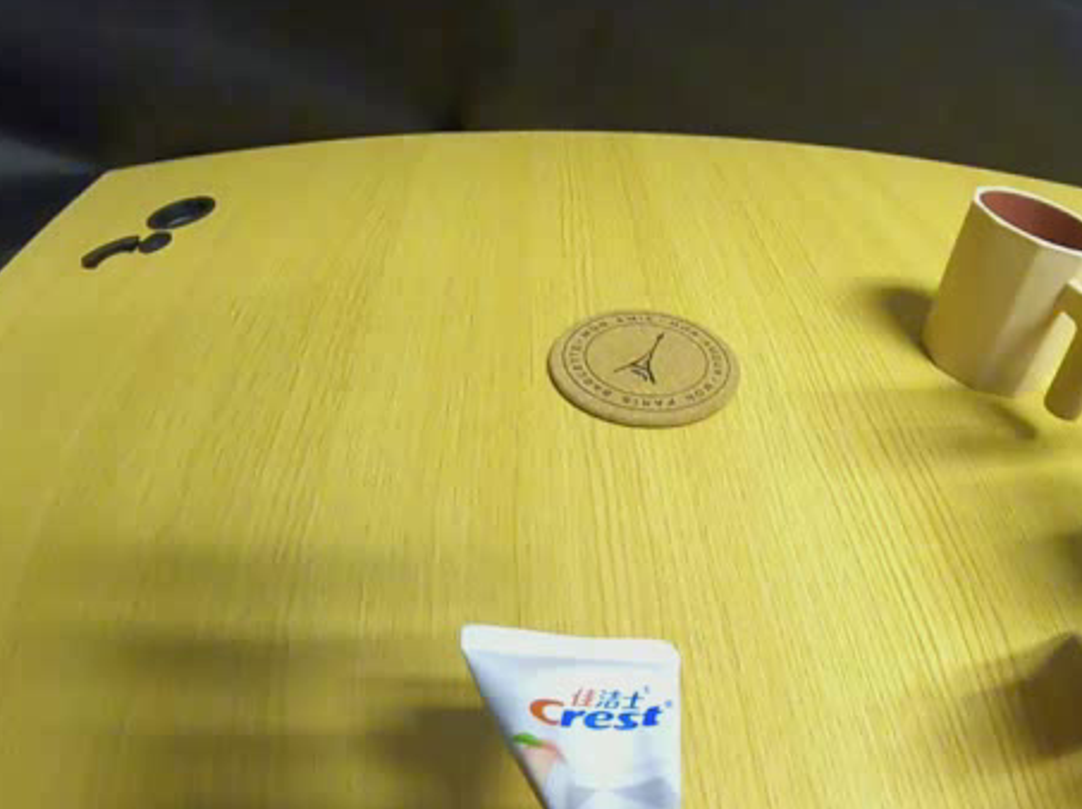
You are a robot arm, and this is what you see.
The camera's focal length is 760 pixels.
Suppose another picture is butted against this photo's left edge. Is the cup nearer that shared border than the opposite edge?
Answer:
no
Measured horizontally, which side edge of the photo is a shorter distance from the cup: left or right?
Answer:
right
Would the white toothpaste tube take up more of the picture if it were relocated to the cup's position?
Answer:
no
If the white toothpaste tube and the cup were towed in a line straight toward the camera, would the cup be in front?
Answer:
no
